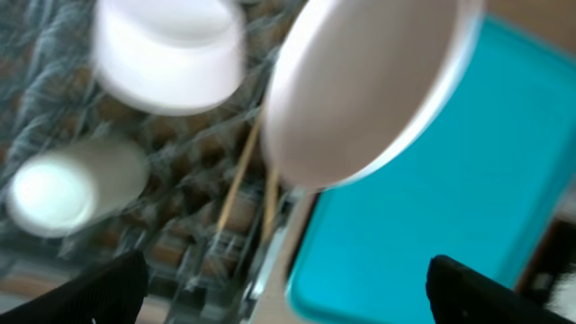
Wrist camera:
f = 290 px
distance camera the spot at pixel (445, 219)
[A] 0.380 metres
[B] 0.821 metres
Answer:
A
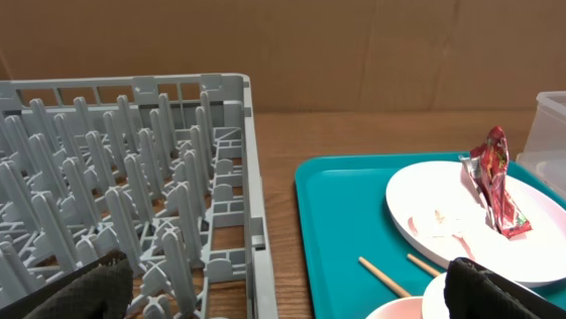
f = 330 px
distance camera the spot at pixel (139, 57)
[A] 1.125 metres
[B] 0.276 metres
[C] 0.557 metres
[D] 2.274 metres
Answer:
C
